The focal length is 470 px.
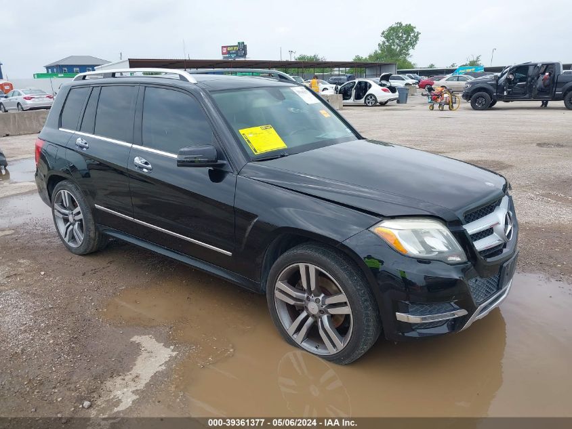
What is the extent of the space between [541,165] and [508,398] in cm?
700

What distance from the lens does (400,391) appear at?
278cm

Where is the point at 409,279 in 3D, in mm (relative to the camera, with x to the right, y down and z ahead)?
(677, 358, 2586)

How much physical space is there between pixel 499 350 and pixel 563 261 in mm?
1808

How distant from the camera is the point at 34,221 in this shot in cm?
621

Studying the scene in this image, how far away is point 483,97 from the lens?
21929mm

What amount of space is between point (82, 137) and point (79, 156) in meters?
0.20

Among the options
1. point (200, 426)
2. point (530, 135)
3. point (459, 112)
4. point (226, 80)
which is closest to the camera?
point (200, 426)

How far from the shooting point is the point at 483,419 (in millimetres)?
2538

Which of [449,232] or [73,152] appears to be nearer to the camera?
[449,232]

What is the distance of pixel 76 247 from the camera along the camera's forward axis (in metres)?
4.85

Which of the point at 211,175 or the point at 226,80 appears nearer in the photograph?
the point at 211,175

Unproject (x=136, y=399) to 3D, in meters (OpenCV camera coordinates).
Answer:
(-0.87, 1.08, 2.74)

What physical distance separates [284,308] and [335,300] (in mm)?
464

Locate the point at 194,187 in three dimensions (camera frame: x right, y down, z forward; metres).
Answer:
(-0.67, -0.20, 3.47)

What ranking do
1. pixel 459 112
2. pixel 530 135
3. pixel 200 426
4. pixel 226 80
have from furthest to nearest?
pixel 459 112
pixel 530 135
pixel 226 80
pixel 200 426

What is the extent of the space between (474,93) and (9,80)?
1996 inches

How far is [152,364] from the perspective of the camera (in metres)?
3.06

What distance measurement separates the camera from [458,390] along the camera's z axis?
2.77m

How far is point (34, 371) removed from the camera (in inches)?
119

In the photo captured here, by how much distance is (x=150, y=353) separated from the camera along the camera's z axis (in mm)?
3195

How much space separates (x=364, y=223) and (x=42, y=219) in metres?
5.17

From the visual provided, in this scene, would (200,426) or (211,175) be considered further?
(211,175)
